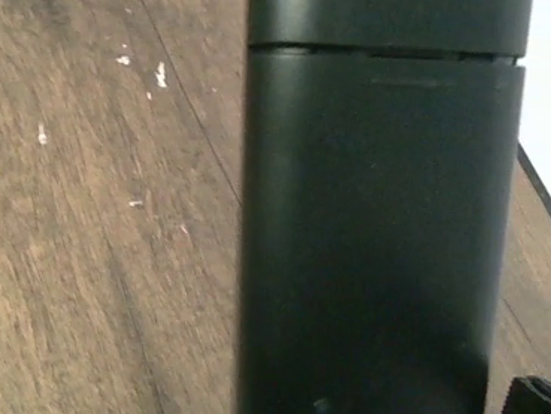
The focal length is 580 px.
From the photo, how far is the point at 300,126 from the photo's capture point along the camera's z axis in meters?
0.073

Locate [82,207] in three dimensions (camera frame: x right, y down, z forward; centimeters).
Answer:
(-8.1, 0.0, 23.8)

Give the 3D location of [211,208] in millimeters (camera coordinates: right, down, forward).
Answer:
(-30, 1, 271)

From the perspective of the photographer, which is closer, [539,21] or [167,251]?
[167,251]

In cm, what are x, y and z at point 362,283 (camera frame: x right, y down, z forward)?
(1.1, 1.0, 7.9)

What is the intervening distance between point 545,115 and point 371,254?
0.405 m

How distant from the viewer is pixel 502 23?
77 millimetres

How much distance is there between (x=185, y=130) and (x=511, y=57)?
215 millimetres

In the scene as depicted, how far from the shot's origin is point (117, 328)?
0.227 metres

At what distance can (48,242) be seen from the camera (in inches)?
8.87

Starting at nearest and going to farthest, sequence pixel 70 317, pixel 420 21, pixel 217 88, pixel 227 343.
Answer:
1. pixel 420 21
2. pixel 70 317
3. pixel 227 343
4. pixel 217 88

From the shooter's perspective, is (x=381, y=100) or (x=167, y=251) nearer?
(x=381, y=100)

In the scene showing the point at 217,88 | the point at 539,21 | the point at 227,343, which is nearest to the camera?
the point at 227,343

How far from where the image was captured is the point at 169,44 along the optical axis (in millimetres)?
296

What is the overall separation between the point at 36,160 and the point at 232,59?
0.411 ft

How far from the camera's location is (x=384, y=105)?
0.075m

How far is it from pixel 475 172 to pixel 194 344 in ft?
0.599

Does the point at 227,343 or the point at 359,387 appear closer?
the point at 359,387

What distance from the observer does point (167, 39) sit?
11.68 inches

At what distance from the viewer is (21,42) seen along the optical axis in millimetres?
252

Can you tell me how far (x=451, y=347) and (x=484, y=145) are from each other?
0.028 metres

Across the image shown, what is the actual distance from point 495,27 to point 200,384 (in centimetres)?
19.5

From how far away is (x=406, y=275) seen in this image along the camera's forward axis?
80mm
